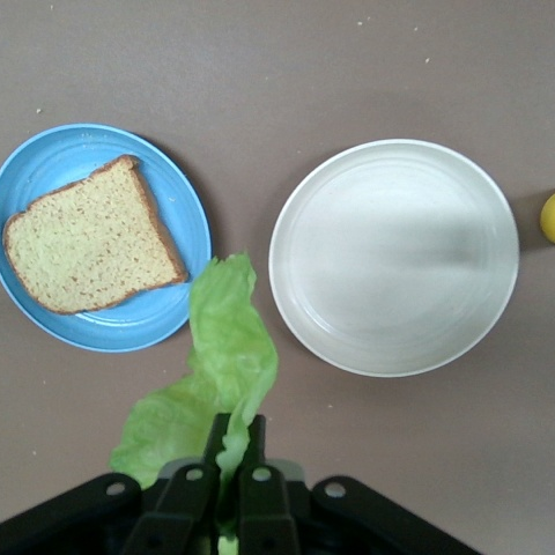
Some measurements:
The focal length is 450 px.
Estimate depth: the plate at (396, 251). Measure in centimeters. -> 37.9 centimeters.
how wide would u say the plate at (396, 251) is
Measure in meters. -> Somewhere near 0.198 meters.
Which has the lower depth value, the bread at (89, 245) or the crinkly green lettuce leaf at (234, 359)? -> The crinkly green lettuce leaf.
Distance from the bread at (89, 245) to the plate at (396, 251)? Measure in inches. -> approx 10.4 inches
